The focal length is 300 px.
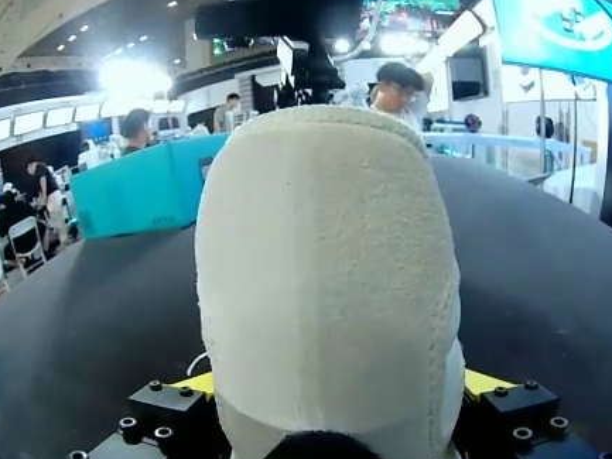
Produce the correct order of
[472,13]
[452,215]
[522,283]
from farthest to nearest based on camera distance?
[472,13] → [452,215] → [522,283]

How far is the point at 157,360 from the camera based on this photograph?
6.62 inches

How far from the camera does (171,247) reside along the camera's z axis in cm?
37.9

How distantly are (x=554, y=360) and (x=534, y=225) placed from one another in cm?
25.3

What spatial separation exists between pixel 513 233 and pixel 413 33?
6.413 meters

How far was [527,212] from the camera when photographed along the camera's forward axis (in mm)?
342

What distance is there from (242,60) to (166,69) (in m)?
1.771

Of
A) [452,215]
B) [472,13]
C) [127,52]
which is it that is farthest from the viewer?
[127,52]

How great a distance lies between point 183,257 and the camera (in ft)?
1.108

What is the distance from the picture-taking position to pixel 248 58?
6.013 meters

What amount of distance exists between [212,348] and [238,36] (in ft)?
0.596

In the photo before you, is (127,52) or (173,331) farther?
(127,52)

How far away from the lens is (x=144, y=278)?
0.295 metres

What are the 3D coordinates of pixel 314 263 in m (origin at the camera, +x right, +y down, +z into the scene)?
(0.002, 0.006, 0.056)

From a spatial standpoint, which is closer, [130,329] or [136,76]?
[130,329]

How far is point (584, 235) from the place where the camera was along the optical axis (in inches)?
9.86

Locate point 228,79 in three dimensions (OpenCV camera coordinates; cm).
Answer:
(-186.2, -344.2, 612.0)

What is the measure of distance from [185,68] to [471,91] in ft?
19.569

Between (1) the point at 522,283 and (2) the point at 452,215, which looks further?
(2) the point at 452,215

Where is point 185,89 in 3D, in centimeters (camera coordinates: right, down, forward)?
(-280.1, -319.4, 590.8)

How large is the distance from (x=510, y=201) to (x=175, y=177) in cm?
53.3

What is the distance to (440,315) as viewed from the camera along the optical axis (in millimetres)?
55

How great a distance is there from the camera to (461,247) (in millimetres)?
266
